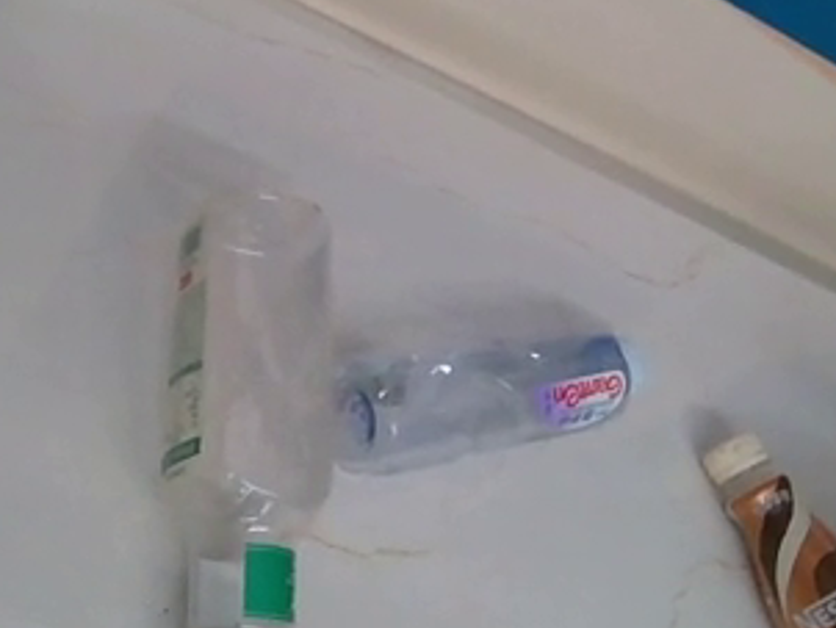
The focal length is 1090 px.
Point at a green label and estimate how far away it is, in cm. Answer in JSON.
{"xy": [267, 562], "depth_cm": 40.7}
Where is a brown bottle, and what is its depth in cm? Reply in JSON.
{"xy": [826, 604], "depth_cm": 53.7}
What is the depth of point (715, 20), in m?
0.621
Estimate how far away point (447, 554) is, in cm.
50.0
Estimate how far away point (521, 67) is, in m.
0.669
